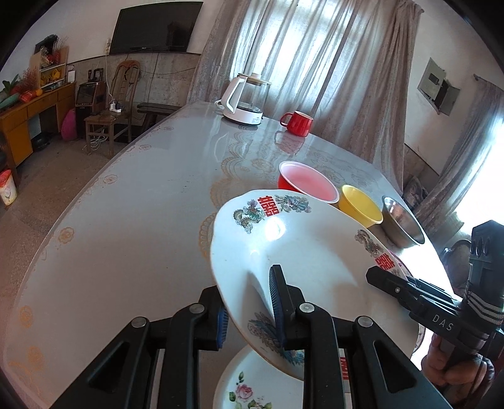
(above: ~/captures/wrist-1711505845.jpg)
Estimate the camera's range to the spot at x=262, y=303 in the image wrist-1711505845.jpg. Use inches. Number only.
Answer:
4.1
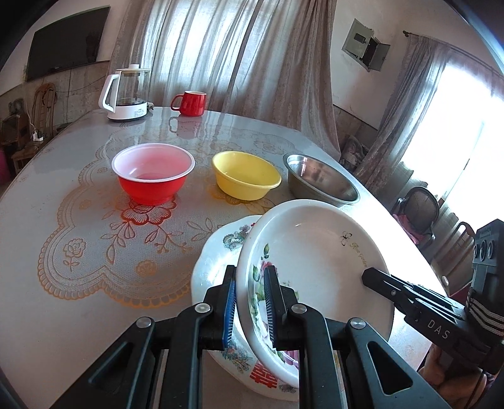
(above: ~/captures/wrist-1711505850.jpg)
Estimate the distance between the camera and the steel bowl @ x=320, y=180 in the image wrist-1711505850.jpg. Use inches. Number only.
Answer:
15.9
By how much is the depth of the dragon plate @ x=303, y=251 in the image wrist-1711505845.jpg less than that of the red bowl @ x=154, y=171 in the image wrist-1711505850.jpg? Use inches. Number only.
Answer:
3.7
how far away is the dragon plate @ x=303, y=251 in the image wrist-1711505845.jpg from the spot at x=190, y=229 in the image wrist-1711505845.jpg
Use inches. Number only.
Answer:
5.4
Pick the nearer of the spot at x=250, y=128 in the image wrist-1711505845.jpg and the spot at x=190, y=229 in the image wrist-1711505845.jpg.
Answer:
spot at x=190, y=229 in the image wrist-1711505845.jpg
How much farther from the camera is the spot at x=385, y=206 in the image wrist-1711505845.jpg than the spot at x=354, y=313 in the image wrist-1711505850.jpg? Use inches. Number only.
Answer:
9.2
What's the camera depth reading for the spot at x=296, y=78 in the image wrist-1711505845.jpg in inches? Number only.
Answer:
54.8
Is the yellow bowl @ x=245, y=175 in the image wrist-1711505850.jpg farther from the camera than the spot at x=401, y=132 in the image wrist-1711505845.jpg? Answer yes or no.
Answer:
No
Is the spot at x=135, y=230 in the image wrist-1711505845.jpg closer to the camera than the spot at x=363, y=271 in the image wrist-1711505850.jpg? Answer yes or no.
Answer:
No
